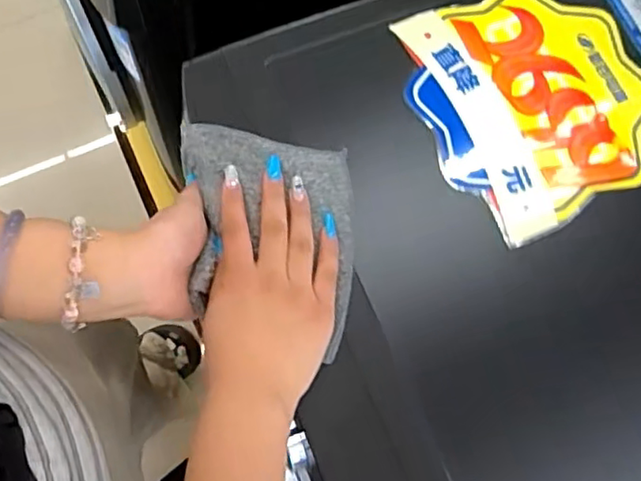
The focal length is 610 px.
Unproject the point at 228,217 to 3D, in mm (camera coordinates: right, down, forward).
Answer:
(-68, -17, 441)

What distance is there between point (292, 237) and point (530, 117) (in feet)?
0.729

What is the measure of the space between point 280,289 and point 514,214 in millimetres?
194

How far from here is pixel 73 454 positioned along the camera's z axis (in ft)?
1.269

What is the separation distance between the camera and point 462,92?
0.502 metres

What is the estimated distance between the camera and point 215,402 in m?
0.377

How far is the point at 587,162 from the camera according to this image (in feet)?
1.631

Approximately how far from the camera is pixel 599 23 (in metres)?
0.530

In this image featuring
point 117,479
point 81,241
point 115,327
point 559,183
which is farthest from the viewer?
point 115,327

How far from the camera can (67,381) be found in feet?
1.387

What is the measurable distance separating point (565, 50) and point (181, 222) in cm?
34.9

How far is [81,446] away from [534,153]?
0.395 meters

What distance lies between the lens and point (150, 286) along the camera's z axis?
392 millimetres

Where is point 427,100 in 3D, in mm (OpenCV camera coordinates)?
(86, -114, 500)

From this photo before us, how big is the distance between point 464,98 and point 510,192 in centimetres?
8.5

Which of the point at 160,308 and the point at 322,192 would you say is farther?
the point at 322,192

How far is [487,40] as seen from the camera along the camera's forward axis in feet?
1.684

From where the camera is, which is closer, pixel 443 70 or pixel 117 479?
pixel 117 479

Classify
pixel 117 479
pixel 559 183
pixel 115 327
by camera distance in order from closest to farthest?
pixel 117 479, pixel 559 183, pixel 115 327

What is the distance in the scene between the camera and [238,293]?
42.1cm

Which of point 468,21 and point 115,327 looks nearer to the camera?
point 468,21

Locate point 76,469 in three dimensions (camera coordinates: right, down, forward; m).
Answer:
(-0.155, 0.144, 0.383)

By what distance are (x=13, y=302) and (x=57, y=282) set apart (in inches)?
1.12
